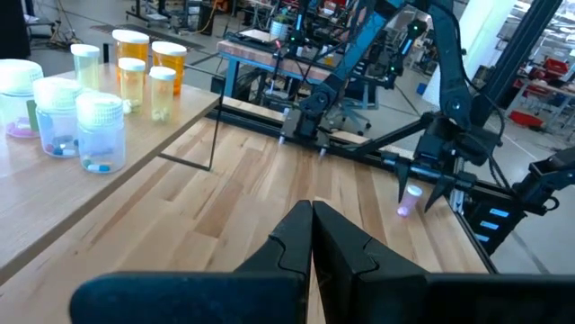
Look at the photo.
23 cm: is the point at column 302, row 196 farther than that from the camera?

Yep

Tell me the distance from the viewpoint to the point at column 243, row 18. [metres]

5.547 m

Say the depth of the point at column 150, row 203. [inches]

16.9 in

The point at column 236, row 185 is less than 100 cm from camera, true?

Yep

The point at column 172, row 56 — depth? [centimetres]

39.2 cm

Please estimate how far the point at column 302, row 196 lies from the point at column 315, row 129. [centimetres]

22.9 cm

